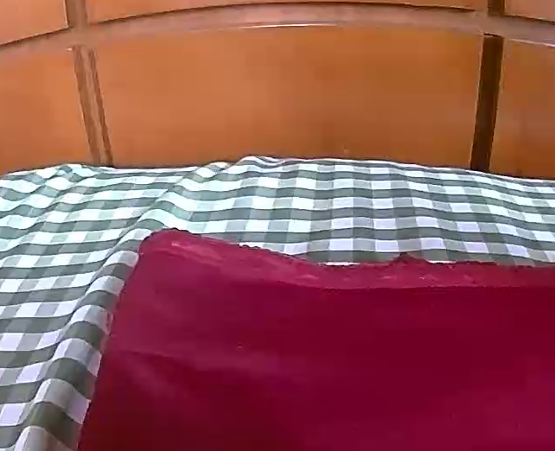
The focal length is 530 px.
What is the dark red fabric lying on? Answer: A checked sheet
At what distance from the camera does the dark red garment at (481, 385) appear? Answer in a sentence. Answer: The camera sees the dark red garment at (481, 385) at a depth of 18.0 cm.
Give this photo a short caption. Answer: Dark red cloth on a checked bedspread
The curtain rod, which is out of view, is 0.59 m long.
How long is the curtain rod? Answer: 0.59 m
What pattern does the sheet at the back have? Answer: It has a green and white checked pattern.
